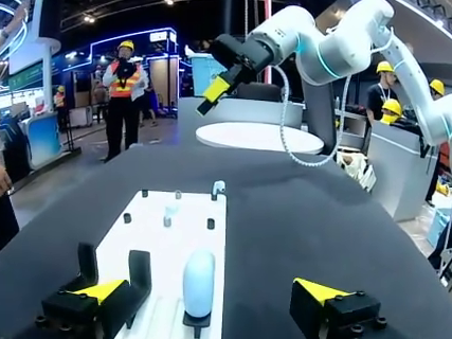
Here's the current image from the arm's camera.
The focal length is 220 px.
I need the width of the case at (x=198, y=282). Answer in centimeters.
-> 2.3 cm.
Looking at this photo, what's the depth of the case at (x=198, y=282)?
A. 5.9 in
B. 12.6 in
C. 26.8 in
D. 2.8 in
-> A
